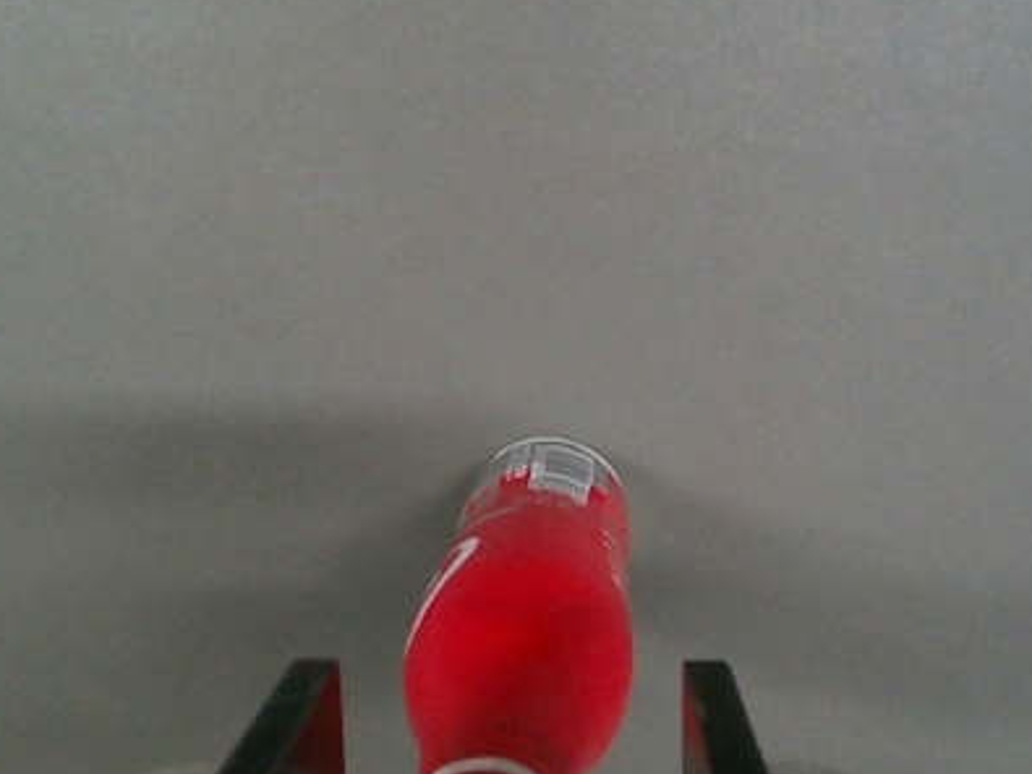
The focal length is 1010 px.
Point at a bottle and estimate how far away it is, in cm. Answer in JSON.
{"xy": [516, 655], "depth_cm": 17.7}
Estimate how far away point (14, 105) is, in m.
0.309
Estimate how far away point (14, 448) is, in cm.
32.8
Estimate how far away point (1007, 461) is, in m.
0.320
